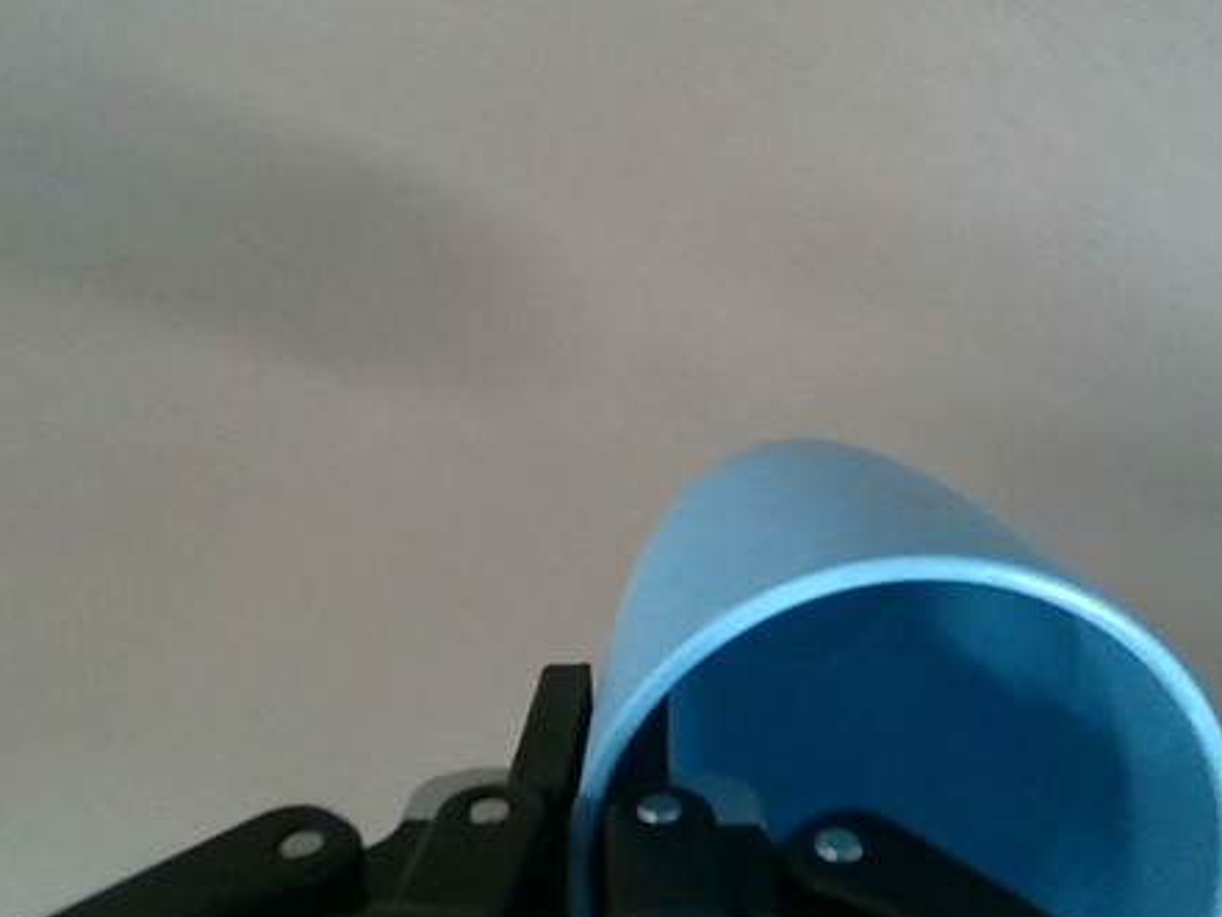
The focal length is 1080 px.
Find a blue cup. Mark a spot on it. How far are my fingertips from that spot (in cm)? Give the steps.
Where the fingertips would meet: at (600, 772), depth ≈ 16.4 cm
Blue cup: at (846, 638), depth ≈ 22.3 cm
Forward = object depth - fingertip depth = 22.3 - 16.4 = 5.9 cm
Right of the fingertips ≈ 4.7 cm
Down from the fingertips ≈ -0.6 cm
Total distance = √(forward² + right² + down²) = √(5.9² + 4.7² + (-0.6)²) = 7.6 cm
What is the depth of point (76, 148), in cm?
36.9
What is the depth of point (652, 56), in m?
0.367
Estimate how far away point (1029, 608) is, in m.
0.183
